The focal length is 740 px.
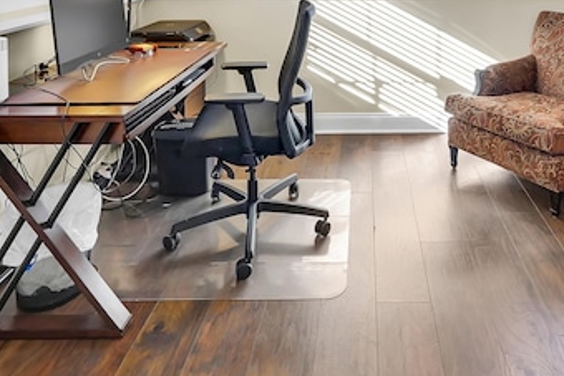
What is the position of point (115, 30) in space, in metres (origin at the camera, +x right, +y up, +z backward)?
(-0.79, 0.75, -3.52)

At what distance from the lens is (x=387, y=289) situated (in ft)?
8.76

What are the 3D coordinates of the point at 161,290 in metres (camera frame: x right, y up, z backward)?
(-0.43, -0.37, -2.73)

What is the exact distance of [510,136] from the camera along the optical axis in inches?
141

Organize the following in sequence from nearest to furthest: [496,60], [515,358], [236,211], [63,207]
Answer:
[515,358]
[63,207]
[236,211]
[496,60]

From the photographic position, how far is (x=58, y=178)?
12.2 feet

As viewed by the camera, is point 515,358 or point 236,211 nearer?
point 515,358

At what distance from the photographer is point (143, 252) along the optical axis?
10.2 ft

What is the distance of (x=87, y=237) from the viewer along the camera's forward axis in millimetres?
2808

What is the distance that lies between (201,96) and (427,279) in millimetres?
2284

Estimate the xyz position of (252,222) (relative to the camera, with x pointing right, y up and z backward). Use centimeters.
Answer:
(-12, -14, -304)

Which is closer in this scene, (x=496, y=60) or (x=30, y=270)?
(x=30, y=270)

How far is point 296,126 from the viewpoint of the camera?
307cm

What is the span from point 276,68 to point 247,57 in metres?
0.21

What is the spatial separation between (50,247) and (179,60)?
129 cm

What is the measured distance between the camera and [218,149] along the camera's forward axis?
9.66 ft

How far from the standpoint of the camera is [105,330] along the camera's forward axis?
7.94ft

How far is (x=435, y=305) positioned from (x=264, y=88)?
109 inches

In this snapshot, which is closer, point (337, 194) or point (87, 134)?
point (87, 134)

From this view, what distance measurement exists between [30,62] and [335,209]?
1531mm

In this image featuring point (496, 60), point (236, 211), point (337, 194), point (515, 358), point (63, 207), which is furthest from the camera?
point (496, 60)

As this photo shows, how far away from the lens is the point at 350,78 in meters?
5.00

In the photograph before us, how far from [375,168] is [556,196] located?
45.3 inches
